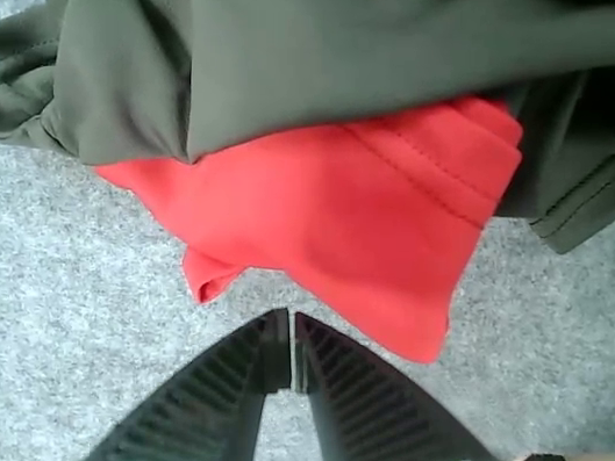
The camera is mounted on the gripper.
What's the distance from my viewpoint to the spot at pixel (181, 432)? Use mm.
90 mm

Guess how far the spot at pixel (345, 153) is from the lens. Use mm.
128 mm

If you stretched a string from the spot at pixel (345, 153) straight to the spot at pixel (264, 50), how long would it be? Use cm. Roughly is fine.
3 cm

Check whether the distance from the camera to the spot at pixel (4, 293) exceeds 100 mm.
yep

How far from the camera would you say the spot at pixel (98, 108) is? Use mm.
161 mm

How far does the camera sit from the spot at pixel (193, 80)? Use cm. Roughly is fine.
15 cm

